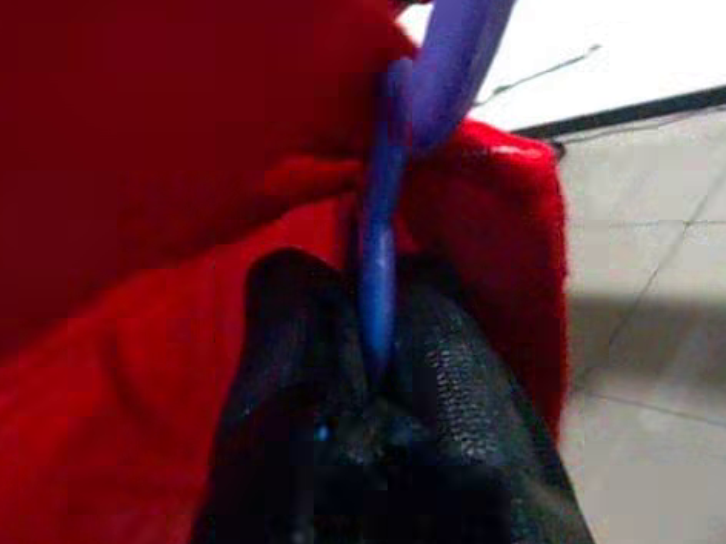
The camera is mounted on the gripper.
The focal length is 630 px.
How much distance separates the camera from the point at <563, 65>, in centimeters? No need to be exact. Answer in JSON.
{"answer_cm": 66}
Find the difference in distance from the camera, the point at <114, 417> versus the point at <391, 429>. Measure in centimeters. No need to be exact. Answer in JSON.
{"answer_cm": 7}
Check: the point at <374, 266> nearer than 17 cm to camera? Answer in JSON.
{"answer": true}
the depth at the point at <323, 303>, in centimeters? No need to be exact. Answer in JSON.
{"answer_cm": 7}
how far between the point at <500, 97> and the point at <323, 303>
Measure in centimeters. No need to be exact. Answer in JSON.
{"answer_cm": 67}
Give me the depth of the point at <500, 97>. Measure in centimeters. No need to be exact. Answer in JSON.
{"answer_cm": 69}
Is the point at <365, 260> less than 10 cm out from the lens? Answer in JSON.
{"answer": true}
